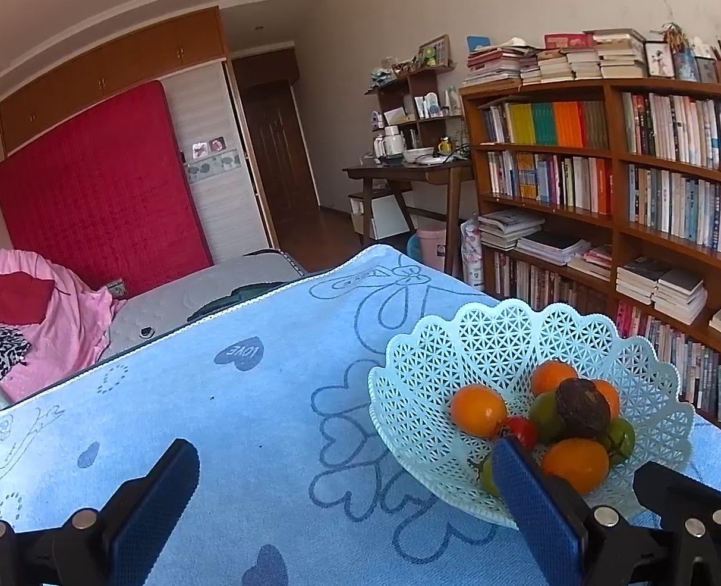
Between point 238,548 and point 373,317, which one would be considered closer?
point 238,548

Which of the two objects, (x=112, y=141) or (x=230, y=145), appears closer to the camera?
(x=112, y=141)

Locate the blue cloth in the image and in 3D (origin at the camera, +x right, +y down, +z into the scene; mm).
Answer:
(242, 539), at (-77, 160, 192)

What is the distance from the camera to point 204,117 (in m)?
2.848

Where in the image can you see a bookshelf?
[705,229]

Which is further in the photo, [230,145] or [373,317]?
[230,145]

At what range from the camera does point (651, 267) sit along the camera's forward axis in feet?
3.403

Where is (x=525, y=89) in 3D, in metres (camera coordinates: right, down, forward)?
(0.662, -0.838, 1.209)

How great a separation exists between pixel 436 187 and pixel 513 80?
134.2 cm

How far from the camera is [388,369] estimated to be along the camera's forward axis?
9.64 inches

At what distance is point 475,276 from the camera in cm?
197.8

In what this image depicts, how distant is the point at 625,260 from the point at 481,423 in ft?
4.210

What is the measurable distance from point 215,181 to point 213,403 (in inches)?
124.85

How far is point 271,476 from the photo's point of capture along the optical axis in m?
0.240

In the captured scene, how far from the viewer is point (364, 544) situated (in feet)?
0.589

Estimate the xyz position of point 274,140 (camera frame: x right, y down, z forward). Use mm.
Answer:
(-1248, -2316, 5081)

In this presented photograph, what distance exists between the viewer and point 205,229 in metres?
3.051

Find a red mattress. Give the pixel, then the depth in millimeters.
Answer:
(105, 194), 2389 millimeters

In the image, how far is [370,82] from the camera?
2.862 m

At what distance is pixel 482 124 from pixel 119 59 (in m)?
3.143
